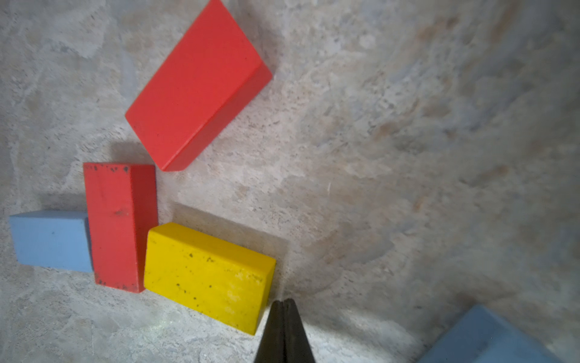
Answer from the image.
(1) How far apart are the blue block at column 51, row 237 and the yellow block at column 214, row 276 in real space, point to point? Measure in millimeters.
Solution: 105
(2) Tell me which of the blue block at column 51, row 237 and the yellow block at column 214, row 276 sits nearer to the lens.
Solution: yellow block
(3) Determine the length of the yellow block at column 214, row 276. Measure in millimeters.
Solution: 63
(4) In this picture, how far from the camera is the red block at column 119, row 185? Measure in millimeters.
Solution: 99
